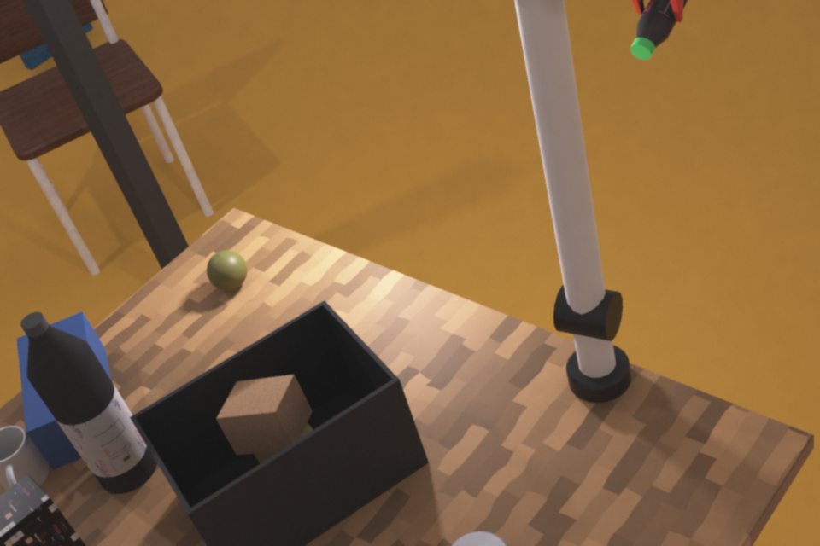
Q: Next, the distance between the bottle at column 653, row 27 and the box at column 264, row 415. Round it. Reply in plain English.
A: distance from the bottle at column 653, row 27 to the box at column 264, row 415 is roughly 0.7m
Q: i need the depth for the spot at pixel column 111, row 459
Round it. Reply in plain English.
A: The depth of the spot at pixel column 111, row 459 is 1.5m.
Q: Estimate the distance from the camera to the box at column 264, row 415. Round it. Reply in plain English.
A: The box at column 264, row 415 is at a depth of 1.4m.
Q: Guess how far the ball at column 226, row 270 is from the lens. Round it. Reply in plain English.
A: Measured from the camera, the ball at column 226, row 270 is 1.8m away.
